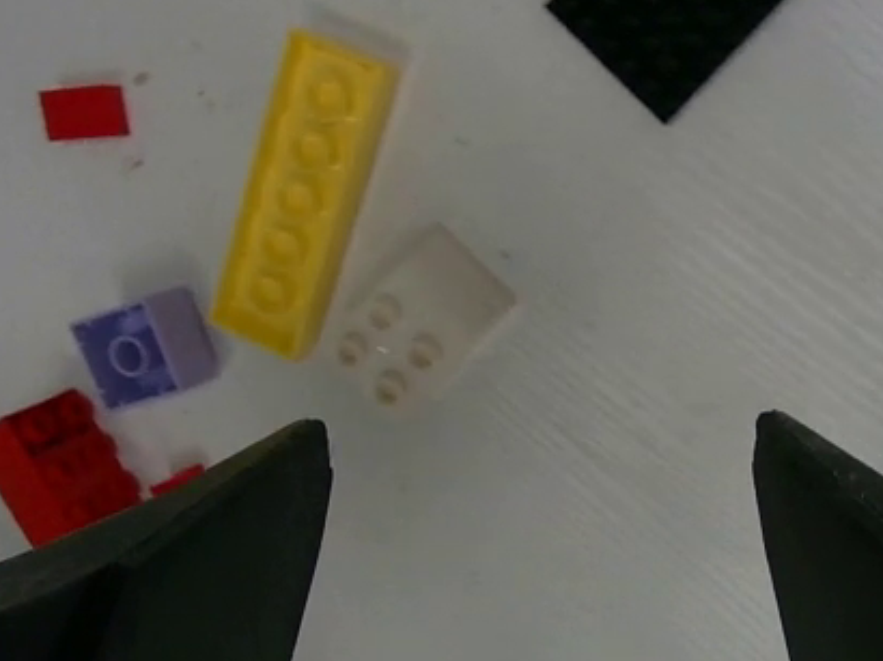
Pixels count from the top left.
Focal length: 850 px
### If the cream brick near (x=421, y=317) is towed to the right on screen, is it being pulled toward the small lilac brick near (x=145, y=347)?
No.

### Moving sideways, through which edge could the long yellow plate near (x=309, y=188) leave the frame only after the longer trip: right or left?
Right.

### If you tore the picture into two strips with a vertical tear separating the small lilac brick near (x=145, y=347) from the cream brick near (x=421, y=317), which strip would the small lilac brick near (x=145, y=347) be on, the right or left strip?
Left.

